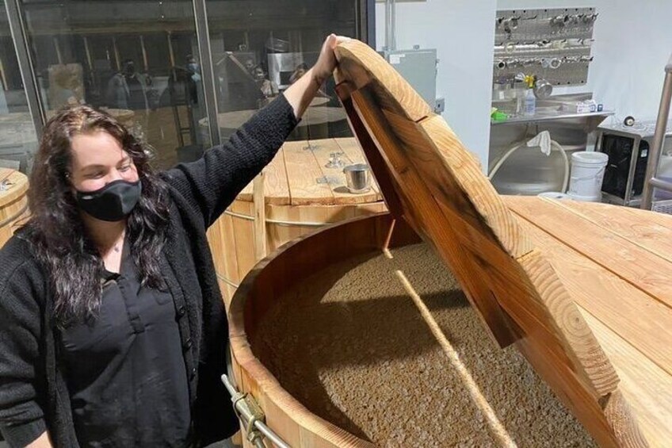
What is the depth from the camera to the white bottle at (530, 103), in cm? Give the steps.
Edges: (529, 88), (529, 115)
Real size parallel to the image plane: about 27.2 cm
Size in pixels = 115 - 88 = 27 px
Focal length: about 490 px
Distance = focal length * real size / size in pixels = 490 * 27.2 / 27 = 493.6 cm
